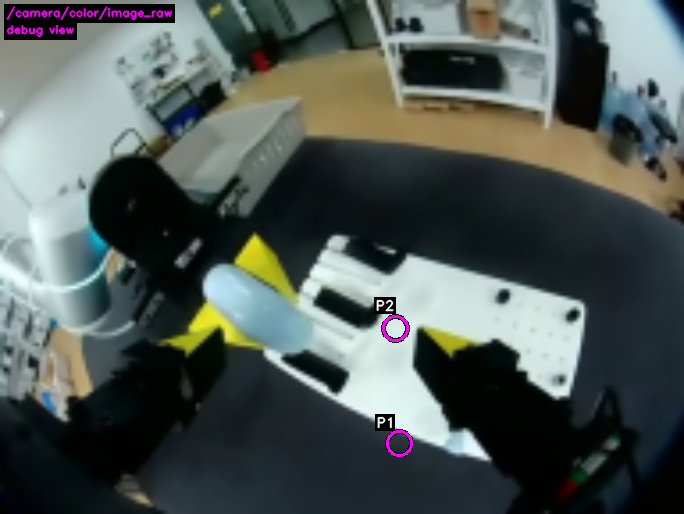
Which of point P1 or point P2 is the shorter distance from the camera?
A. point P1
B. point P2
A
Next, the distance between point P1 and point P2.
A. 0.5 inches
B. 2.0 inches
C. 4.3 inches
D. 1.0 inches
C
